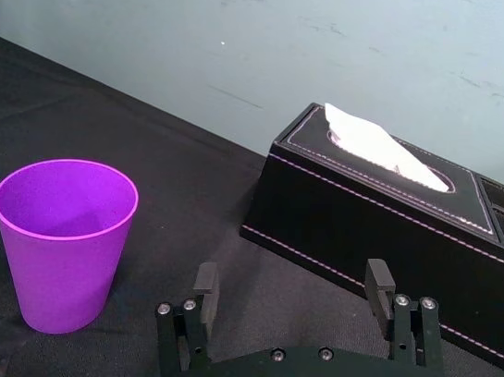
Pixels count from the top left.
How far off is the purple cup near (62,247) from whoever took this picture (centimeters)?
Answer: Close to 16 cm.
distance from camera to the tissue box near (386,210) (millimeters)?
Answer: Approximately 259 mm.
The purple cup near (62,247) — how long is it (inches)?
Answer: Around 4 in, longest side.
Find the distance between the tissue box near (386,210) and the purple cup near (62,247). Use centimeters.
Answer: About 20 cm apart.
